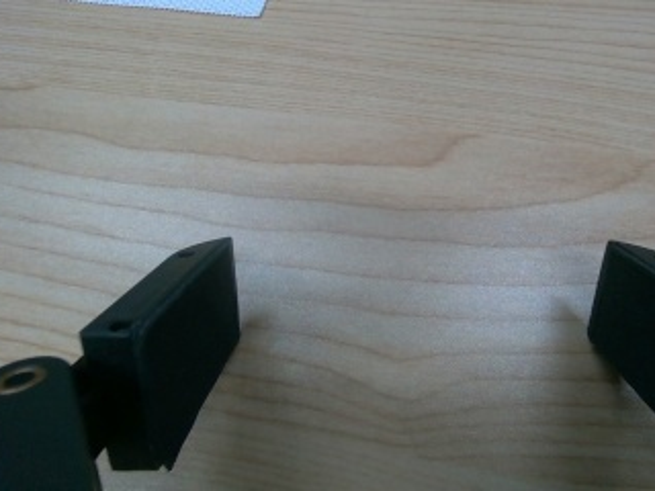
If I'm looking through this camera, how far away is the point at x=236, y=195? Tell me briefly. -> The depth of the point at x=236, y=195 is 12.1 cm.
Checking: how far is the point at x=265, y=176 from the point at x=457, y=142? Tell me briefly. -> The distance from the point at x=265, y=176 to the point at x=457, y=142 is 5.5 cm.
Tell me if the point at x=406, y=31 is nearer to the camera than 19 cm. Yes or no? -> yes
